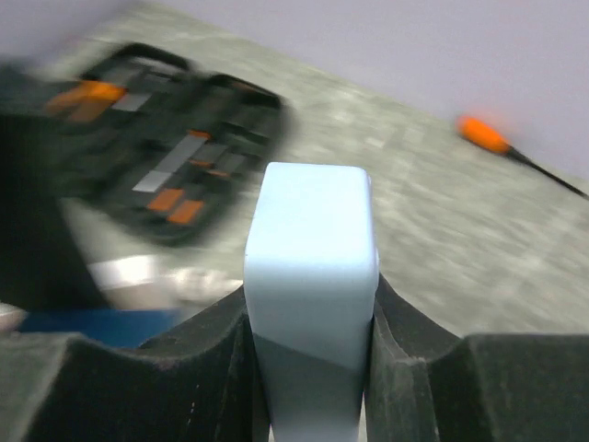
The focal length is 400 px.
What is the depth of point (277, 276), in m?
0.081
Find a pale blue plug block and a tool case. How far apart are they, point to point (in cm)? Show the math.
Pale blue plug block: pixel (311, 255), depth ≈ 8.1 cm
Tool case: pixel (170, 129), depth ≈ 50.4 cm
Difference across the image ≈ 23.8 cm
Depth difference = 50.4 - 8.1 = 42.3 cm
Distance = sqrt(difference across the image^2 + depth difference^2) = sqrt(23.8^2 + 42.3^2) = 48.5 cm
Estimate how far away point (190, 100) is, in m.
0.536
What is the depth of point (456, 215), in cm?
48.1
